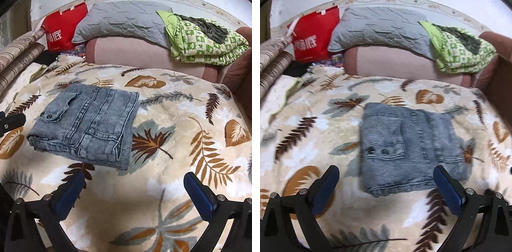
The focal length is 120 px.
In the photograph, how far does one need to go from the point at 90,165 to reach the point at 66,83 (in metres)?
0.390

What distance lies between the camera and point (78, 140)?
0.195 meters

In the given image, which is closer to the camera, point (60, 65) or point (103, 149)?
point (103, 149)

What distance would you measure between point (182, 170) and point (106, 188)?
0.138 metres

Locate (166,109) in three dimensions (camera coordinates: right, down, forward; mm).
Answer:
(108, -45, 306)

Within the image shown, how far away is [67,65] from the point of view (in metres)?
0.553

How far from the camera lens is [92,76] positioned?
1.537 feet

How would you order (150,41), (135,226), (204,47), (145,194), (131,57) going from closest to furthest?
(135,226), (145,194), (204,47), (150,41), (131,57)

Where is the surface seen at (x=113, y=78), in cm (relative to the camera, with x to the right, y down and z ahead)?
(-5.1, -18.6, 44.2)

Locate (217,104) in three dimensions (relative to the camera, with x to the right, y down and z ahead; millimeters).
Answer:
(350, -93, 352)

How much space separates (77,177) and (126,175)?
0.390ft

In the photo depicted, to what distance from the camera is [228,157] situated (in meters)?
0.203

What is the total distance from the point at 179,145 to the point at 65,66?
66.2cm

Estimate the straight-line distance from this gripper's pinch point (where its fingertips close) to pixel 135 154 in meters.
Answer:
0.093

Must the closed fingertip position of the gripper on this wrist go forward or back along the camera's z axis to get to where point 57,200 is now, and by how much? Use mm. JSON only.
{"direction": "back", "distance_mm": 69}

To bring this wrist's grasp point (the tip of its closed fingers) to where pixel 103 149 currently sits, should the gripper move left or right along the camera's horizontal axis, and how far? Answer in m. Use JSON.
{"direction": "left", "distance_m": 0.047}

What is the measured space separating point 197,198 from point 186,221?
12.7 centimetres

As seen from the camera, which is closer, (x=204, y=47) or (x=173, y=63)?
(x=204, y=47)

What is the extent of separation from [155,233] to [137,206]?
57mm

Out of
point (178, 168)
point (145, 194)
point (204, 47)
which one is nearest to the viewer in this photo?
point (145, 194)

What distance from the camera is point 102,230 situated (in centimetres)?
12.8

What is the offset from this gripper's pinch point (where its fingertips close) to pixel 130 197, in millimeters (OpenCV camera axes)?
(-3, 66, 38)

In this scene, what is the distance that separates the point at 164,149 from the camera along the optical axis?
22.0 cm

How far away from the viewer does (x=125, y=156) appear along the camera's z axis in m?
0.202

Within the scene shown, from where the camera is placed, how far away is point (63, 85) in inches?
16.69

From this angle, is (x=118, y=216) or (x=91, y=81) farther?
(x=91, y=81)

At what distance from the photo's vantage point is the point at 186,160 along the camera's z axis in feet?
0.651
